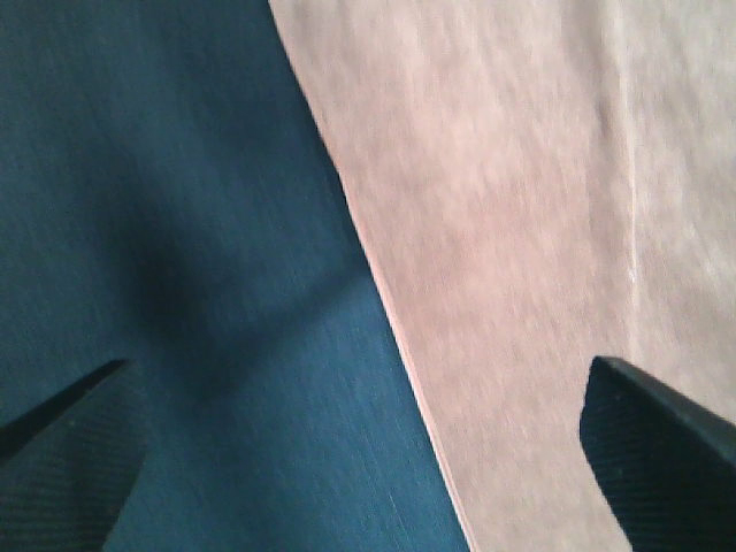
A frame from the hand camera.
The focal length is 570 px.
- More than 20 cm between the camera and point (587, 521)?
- Yes
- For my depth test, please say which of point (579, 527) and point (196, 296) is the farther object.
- Point (579, 527)
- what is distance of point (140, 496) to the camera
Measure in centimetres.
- 26.9 cm
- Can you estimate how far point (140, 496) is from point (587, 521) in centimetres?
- 24.0 cm
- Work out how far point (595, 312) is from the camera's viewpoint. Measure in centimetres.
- 31.8 cm
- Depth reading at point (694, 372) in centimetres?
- 33.1 cm
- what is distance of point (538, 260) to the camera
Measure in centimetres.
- 30.9 cm
